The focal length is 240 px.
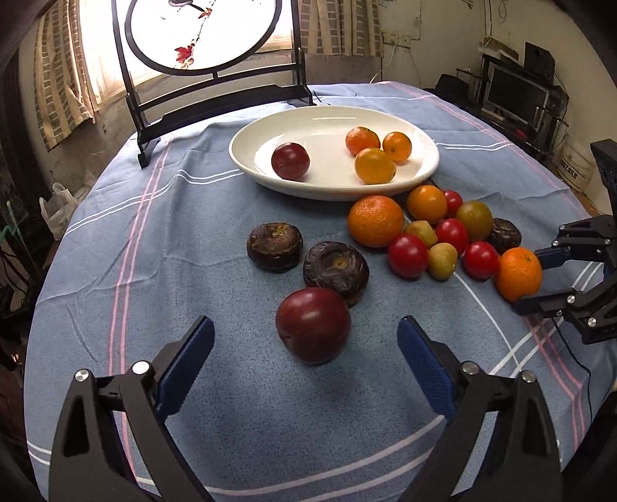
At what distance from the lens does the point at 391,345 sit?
13.0 cm

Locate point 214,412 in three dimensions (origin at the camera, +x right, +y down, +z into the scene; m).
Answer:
(-0.051, 0.090, 0.106)

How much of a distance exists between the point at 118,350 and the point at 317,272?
0.165 m

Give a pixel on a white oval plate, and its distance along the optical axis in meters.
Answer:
(246,154), 0.270 meters

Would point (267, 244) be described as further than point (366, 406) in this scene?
Yes

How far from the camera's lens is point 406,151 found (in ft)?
0.781

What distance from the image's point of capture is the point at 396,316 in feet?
0.467

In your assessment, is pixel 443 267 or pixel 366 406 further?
pixel 443 267

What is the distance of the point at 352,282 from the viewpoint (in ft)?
0.464

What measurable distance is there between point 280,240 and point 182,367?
0.361 feet

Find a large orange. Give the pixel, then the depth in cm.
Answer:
(375, 221), 16.2 cm

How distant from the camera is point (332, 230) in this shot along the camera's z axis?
199mm

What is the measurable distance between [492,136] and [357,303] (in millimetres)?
515

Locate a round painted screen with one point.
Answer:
[201,34]

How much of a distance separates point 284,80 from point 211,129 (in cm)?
82.2

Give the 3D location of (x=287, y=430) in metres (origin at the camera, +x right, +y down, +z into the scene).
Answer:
(-0.009, 0.094, 0.101)

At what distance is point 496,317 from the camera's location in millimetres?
128

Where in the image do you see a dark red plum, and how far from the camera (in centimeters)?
[290, 161], 21.4 centimeters

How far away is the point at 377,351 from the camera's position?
12.9cm

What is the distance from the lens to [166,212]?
205 mm
